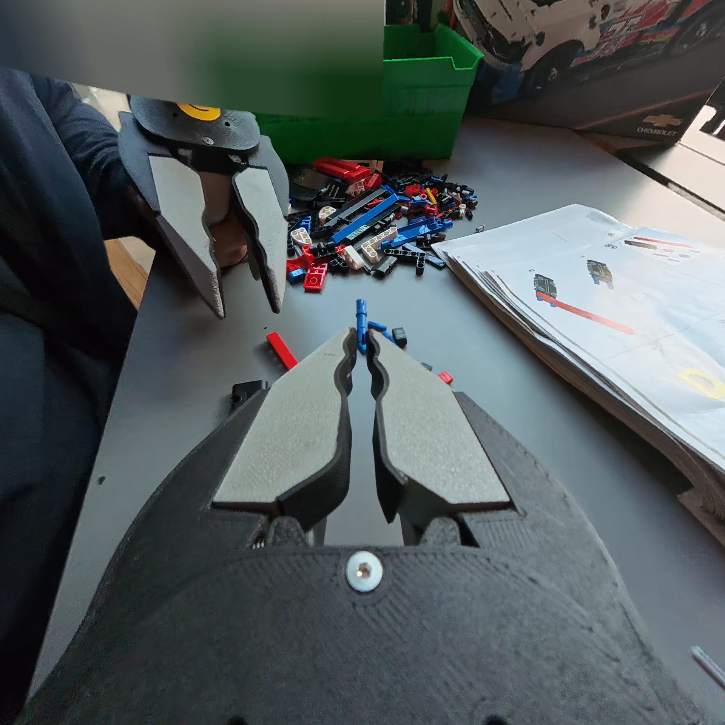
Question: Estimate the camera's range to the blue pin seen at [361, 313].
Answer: The depth of the blue pin seen at [361, 313] is 14.9 cm.

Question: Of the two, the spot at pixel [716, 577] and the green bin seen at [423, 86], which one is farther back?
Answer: Between the spot at pixel [716, 577] and the green bin seen at [423, 86], the object deeper in the scene is the green bin seen at [423, 86].

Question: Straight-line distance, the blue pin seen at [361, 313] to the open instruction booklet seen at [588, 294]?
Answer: As the crow flies, the blue pin seen at [361, 313] to the open instruction booklet seen at [588, 294] is 20.0 cm.

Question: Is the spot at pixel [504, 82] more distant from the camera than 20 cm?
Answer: yes

